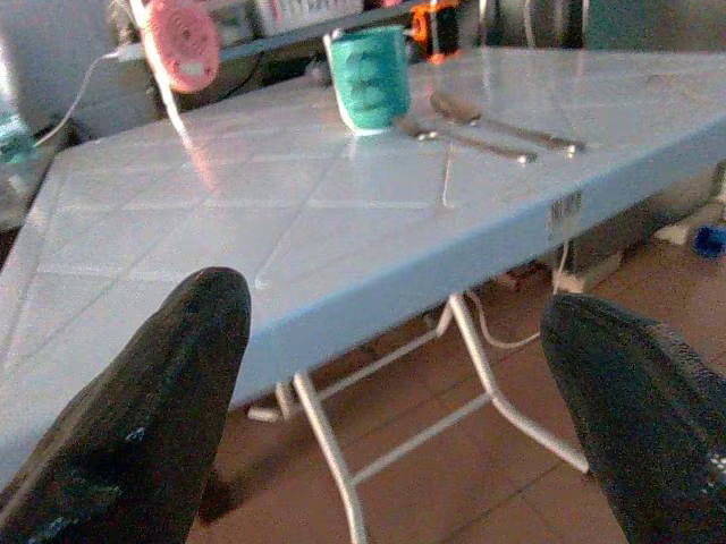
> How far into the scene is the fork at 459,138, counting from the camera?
Around 42.1 centimeters.
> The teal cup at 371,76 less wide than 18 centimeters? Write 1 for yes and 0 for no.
1
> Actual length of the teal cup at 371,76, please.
It measures roughly 11.1 centimeters.
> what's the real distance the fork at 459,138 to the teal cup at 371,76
Just about 11.0 centimeters.
